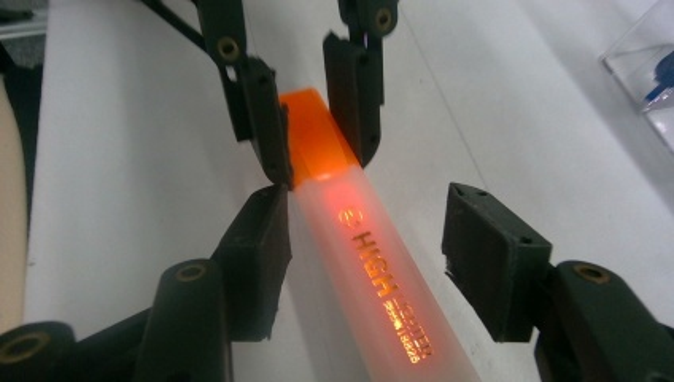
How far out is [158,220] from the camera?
148 mm

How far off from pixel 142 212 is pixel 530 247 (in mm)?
147

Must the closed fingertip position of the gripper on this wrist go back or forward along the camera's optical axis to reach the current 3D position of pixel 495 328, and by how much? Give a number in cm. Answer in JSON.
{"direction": "back", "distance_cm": 3.9}

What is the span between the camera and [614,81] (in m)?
0.199

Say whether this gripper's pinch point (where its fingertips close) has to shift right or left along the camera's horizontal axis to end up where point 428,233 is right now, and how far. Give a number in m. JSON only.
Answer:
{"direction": "right", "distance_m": 0.032}

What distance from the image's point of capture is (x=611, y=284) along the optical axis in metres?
0.060

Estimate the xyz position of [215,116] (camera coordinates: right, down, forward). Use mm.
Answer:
(-60, -36, 170)

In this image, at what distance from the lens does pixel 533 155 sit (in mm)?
175

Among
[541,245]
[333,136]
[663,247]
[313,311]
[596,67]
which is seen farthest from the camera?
[596,67]

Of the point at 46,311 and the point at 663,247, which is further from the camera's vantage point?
the point at 663,247

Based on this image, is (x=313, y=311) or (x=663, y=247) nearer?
(x=313, y=311)

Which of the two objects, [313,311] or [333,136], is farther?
[313,311]

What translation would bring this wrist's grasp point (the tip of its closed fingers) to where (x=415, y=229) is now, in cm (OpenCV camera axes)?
(2.7, 1.1, 4.3)

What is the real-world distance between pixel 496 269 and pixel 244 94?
0.078 meters

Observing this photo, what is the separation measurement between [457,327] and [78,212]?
16.6 centimetres

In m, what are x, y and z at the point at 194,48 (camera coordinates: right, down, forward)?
(-0.076, -0.076, 0.185)

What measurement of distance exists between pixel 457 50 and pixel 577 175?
0.094 m

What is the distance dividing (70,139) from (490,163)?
0.201 meters

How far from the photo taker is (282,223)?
9.4 cm

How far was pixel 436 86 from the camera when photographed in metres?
0.188

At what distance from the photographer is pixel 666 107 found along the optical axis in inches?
7.16

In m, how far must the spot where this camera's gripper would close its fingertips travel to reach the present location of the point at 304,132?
0.033

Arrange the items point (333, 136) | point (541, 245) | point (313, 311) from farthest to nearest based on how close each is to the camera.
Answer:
point (313, 311) → point (333, 136) → point (541, 245)

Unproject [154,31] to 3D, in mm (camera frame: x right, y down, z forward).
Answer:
(-99, -87, 187)

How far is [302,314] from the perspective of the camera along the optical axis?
0.138 metres

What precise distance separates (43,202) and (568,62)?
28.0cm

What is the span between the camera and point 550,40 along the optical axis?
0.208 meters
